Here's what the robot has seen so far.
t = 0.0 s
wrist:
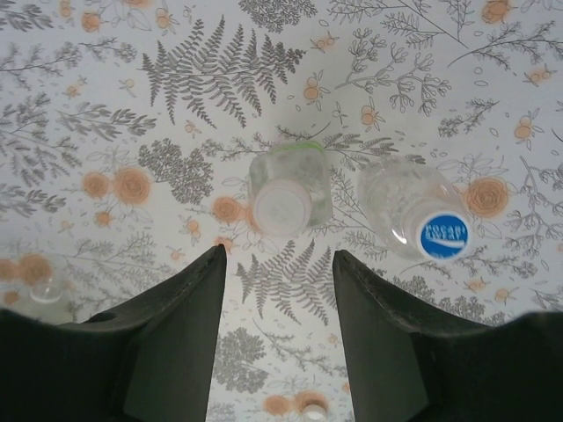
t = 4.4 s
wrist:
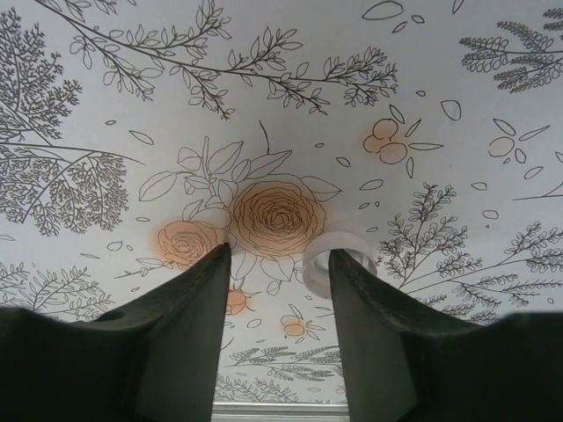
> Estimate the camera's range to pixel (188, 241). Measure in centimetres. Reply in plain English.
About 15.0 cm from the camera.
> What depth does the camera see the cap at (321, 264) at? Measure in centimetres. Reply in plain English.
Depth: 15.5 cm.
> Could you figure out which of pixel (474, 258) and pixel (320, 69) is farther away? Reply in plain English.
Pixel (474, 258) is the farther one.
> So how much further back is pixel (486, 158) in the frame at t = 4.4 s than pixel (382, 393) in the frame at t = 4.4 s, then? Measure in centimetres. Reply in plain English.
Looks like 5.1 cm.
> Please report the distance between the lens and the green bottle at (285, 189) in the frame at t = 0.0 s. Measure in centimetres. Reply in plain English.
18.9 cm or so.
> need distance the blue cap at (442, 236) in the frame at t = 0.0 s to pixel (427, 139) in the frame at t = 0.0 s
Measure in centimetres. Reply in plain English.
About 17.0 cm apart.
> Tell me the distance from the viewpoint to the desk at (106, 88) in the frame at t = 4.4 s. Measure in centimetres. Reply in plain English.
11.3 cm, roughly.
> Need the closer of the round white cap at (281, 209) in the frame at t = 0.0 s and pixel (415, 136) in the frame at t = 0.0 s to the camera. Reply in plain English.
The round white cap at (281, 209) in the frame at t = 0.0 s is closer to the camera.
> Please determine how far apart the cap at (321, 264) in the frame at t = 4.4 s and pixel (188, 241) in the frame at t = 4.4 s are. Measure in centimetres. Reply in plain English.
Somewhere around 5.9 cm.
